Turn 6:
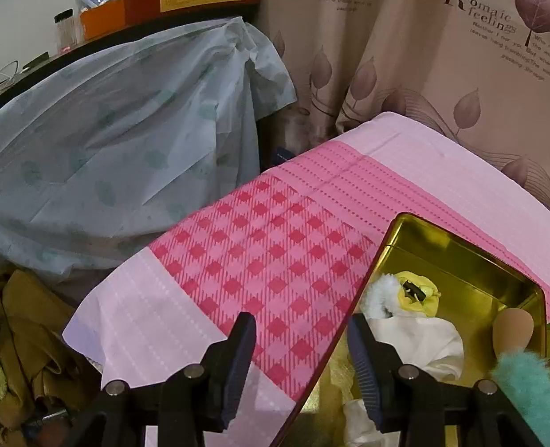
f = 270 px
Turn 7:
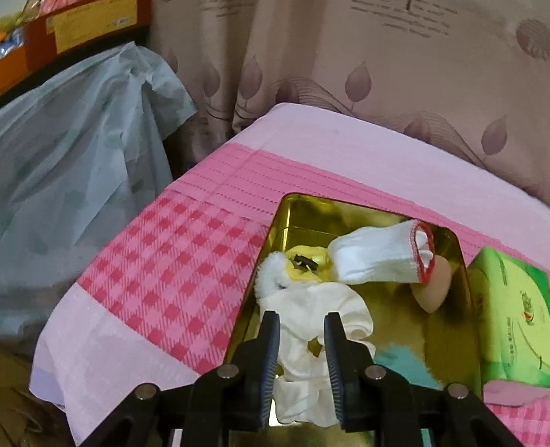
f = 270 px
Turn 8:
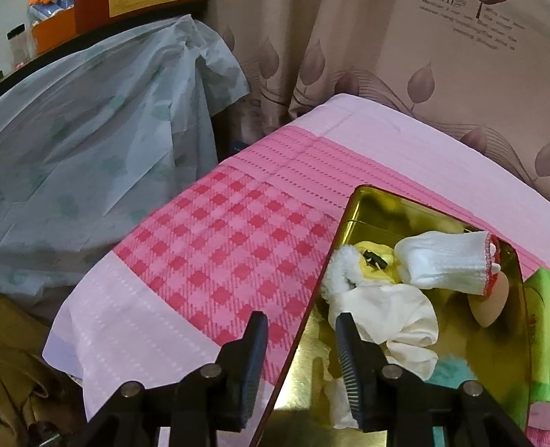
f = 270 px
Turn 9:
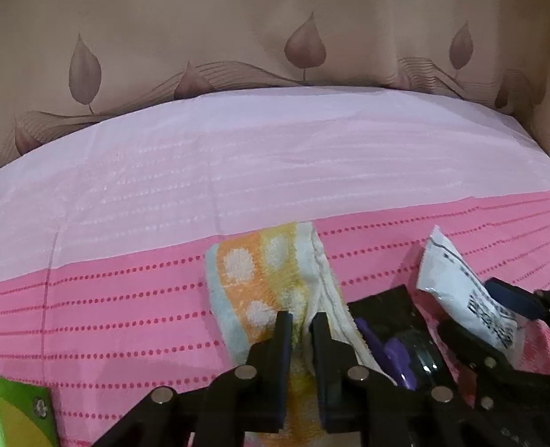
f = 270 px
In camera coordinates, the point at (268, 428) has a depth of 60 mm.
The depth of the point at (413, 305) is 157 mm.
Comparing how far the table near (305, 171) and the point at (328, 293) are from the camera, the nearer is the point at (328, 293).
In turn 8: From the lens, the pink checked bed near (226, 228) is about 250 mm away.
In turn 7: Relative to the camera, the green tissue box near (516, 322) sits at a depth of 136 mm.
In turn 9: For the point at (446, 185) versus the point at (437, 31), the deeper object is the point at (437, 31).
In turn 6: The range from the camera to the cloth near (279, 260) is 240 mm.
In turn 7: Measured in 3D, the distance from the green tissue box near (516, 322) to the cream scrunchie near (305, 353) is 167 mm.
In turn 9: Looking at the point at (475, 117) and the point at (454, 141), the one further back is the point at (475, 117).
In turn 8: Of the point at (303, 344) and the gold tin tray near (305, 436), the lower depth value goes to the gold tin tray near (305, 436).
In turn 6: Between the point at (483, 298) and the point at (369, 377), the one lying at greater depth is the point at (483, 298).
